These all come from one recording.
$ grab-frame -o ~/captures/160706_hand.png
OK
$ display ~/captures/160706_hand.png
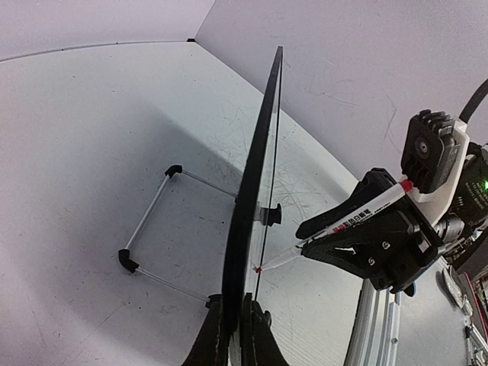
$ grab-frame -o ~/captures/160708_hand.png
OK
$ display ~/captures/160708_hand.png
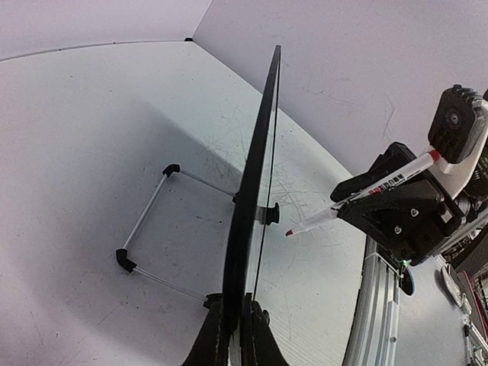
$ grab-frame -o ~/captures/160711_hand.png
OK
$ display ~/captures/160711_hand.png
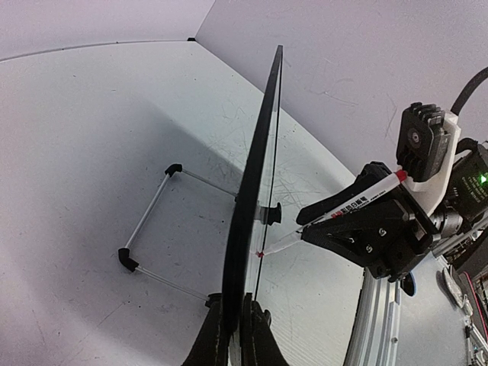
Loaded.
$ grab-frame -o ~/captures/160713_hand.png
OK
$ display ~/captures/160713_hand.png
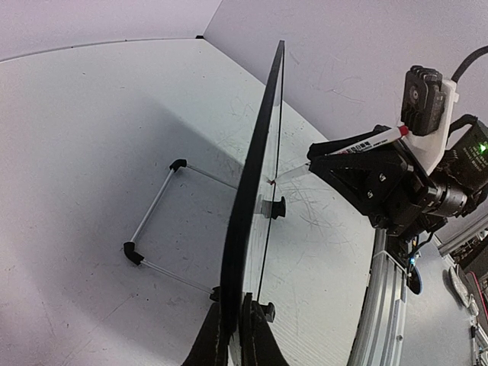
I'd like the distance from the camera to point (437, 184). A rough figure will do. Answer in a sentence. In camera coordinates, point (437, 184) has a depth of 198 millimetres.
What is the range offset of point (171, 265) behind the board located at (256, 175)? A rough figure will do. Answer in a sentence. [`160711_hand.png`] From the viewpoint, point (171, 265) is farther than the board located at (256, 175) by approximately 181 millimetres.
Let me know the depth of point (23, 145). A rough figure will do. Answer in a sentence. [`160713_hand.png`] Looking through the camera, point (23, 145) is about 240 millimetres away.
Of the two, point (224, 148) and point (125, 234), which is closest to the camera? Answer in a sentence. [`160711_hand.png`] Out of point (224, 148) and point (125, 234), closest to the camera is point (125, 234).
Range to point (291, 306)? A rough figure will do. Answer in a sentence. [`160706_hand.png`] From the lens, point (291, 306) is about 299 millimetres away.
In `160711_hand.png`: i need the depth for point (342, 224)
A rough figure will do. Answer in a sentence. Seen from the camera, point (342, 224) lies at a depth of 170 millimetres.
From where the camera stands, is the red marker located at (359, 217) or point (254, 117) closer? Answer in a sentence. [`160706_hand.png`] Out of the red marker located at (359, 217) and point (254, 117), closest to the camera is the red marker located at (359, 217).
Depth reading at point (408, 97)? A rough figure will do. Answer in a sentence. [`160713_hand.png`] The camera is separated from point (408, 97) by 172 millimetres.
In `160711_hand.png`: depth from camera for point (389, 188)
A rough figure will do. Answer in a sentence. Seen from the camera, point (389, 188) lies at a depth of 170 millimetres.
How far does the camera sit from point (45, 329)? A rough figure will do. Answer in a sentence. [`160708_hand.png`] From where the picture was taken, point (45, 329) is about 151 millimetres away.
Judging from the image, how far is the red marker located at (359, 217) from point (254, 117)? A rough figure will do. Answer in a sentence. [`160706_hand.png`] The distance of the red marker located at (359, 217) from point (254, 117) is about 453 millimetres.
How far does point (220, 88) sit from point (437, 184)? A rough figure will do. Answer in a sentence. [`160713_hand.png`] Taking depth into account, point (437, 184) and point (220, 88) are 477 millimetres apart.
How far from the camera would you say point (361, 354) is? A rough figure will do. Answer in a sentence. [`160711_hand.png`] The distance from the camera to point (361, 354) is 277 millimetres.
